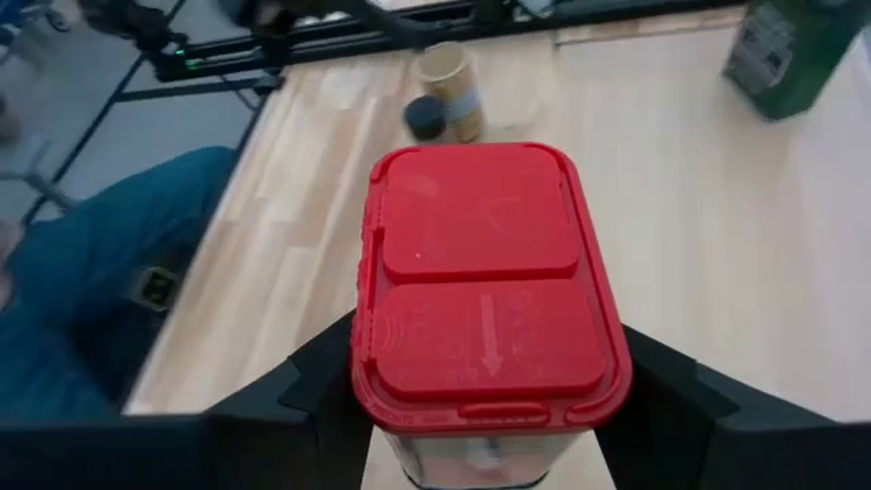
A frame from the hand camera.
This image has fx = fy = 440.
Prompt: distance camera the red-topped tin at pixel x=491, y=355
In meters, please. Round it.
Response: ~0.07 meters.

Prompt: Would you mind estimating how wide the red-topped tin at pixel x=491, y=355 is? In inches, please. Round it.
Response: ~2 inches.

